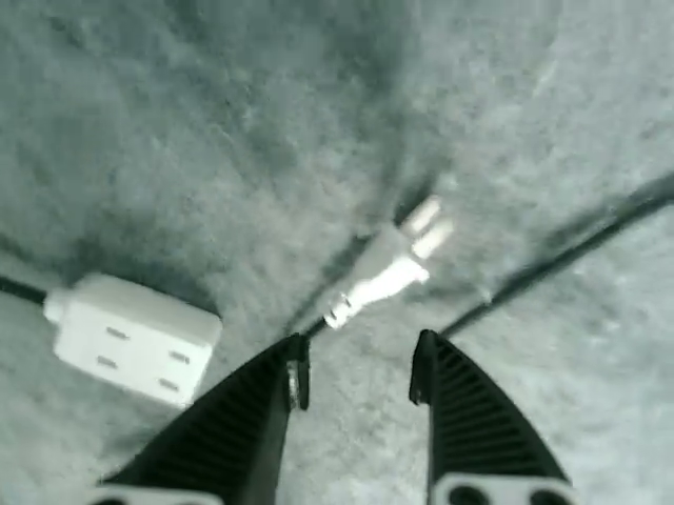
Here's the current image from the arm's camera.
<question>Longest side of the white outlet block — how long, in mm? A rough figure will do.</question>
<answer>59</answer>
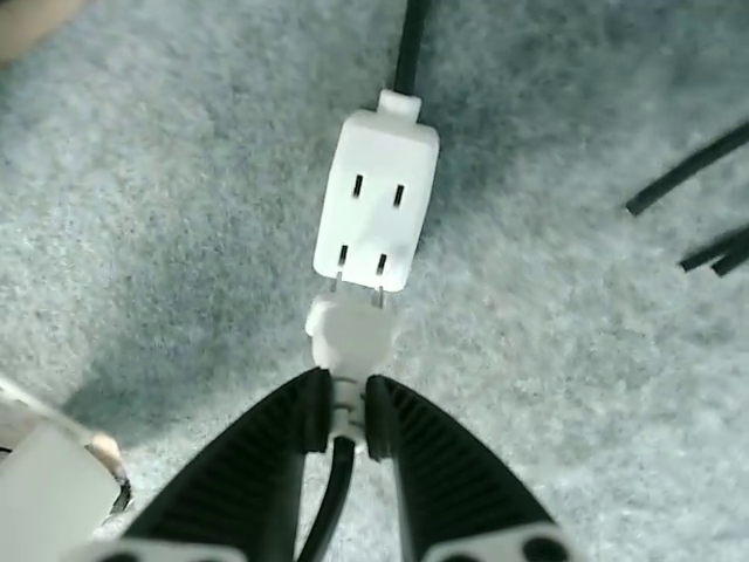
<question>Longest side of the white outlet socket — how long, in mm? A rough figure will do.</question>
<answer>55</answer>
